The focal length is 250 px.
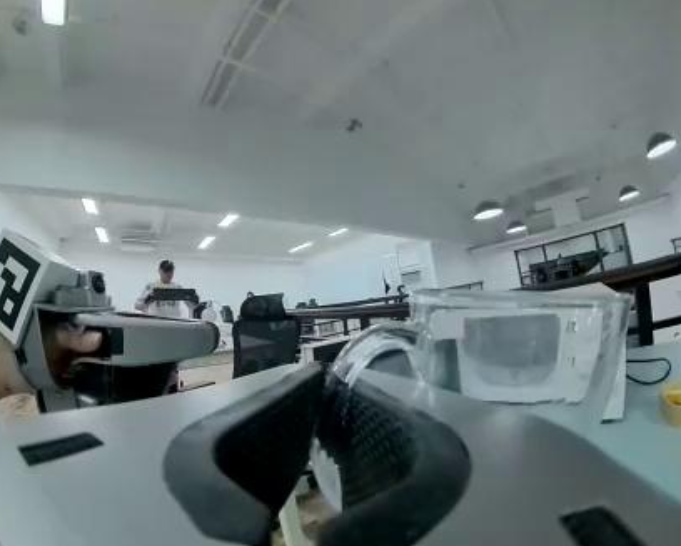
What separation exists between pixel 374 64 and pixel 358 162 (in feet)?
5.219

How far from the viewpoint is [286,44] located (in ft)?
6.106

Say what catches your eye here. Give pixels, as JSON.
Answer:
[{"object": "microwave", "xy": [536, 348]}, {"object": "cup", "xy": [391, 358]}]

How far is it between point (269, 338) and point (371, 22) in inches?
114.85

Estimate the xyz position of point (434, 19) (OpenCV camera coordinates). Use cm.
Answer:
(98.7, -251.0, 169.3)

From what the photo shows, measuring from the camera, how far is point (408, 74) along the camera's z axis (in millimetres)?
2433

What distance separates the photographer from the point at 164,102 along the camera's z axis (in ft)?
6.569

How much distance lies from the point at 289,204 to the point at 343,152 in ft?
4.047

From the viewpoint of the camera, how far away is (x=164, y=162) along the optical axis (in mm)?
2143

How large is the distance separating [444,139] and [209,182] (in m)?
3.700

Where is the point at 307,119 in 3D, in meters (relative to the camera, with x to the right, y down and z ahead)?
(-0.438, -2.052, 2.972)

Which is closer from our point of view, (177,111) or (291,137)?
(177,111)

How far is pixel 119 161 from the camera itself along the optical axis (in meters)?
1.855

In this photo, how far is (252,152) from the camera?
2718 mm

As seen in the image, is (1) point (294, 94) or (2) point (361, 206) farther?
(2) point (361, 206)

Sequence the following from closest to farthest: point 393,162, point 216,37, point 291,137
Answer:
point 216,37 < point 291,137 < point 393,162

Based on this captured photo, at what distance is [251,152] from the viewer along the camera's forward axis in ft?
8.893

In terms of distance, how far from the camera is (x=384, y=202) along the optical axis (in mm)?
4168
